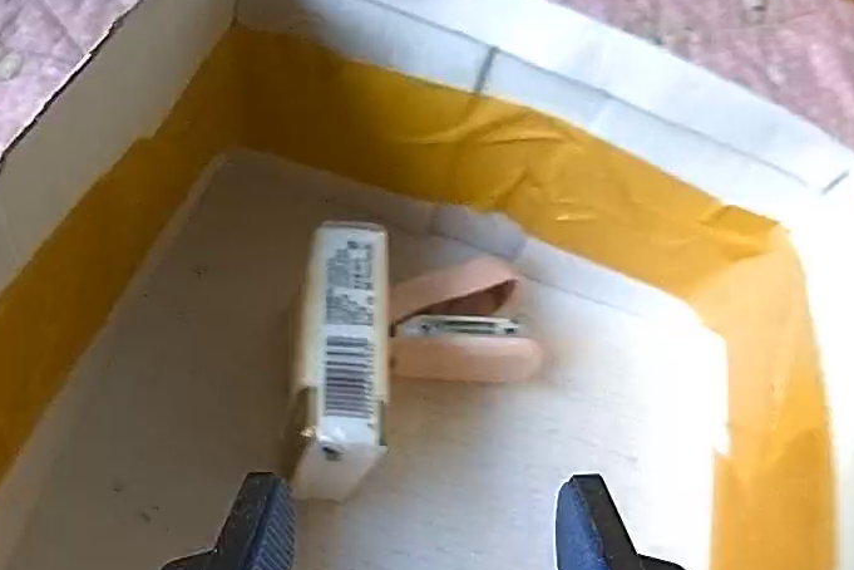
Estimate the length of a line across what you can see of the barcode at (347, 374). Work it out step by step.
Real size ≈ 2.3 cm
Edges: (347, 337), (347, 417)
Size in pixels = 417 - 337 = 80 px
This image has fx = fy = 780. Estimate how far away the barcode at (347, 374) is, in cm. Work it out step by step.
Depth = focal length × real size / size in pixels = 780 × 2.3 / 80 = 22.4 cm
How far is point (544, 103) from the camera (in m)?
0.247
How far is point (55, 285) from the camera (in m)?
0.192
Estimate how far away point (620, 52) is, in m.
0.222
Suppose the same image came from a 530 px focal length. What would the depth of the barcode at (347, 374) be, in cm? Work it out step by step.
Depth = focal length × real size / size in pixels = 530 × 2.3 / 80 = 15.2 cm
